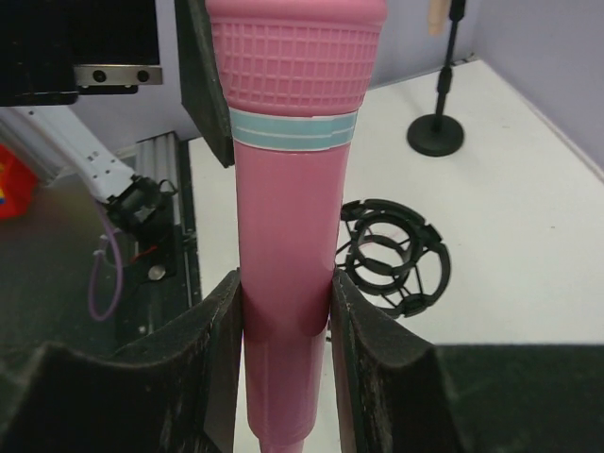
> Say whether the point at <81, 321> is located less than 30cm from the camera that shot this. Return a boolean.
False
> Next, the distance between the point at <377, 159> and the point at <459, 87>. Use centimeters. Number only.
28
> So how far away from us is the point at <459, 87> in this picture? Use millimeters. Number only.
811
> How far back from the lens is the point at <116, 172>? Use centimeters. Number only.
56
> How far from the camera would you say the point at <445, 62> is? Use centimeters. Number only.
61
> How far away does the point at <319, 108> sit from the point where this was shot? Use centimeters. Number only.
9
